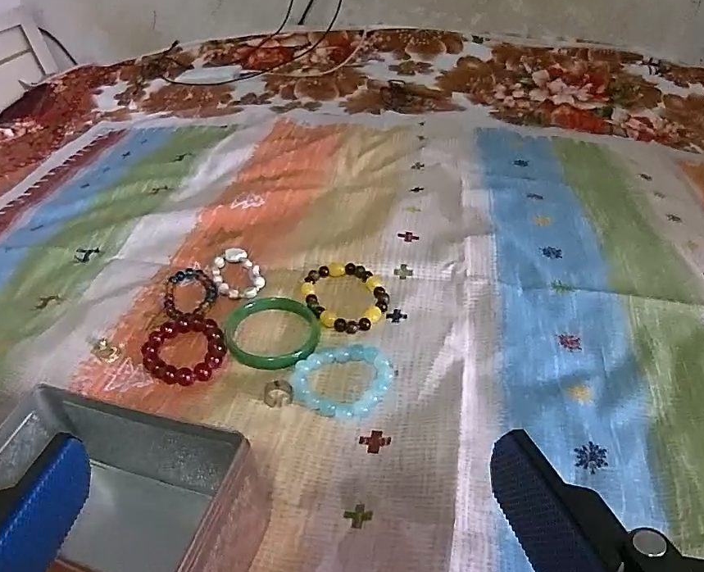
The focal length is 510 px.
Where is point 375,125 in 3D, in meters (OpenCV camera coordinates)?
(0.039, -0.245, 0.746)

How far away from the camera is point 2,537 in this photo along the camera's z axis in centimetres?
6.2

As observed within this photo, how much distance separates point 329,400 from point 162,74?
98.9 centimetres

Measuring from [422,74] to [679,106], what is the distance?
526mm

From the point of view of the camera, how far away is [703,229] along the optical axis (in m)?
0.506

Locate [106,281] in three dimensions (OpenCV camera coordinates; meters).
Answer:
(-0.240, -0.006, 0.452)

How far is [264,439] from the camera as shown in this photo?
302mm

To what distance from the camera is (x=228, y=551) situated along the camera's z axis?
198 millimetres

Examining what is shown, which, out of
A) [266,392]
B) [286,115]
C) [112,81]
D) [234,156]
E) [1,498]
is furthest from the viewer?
[112,81]

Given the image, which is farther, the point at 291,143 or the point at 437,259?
the point at 291,143

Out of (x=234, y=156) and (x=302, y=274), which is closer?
(x=302, y=274)

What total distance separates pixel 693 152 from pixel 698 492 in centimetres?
68.8

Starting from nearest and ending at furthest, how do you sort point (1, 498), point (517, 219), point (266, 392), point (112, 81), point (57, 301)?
point (1, 498) → point (266, 392) → point (57, 301) → point (517, 219) → point (112, 81)

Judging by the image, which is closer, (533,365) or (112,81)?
(533,365)

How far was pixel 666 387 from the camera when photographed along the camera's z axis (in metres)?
0.323

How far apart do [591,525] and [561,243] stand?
17.33 inches

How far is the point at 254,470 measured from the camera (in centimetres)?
22.7

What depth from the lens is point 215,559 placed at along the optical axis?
18.5cm

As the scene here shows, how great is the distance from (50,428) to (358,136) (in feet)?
1.897

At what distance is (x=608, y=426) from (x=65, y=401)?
343mm

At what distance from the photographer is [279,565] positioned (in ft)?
0.755

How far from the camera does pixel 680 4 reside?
0.830 m

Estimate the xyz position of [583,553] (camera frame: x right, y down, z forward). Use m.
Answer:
(0.041, 0.044, 0.071)
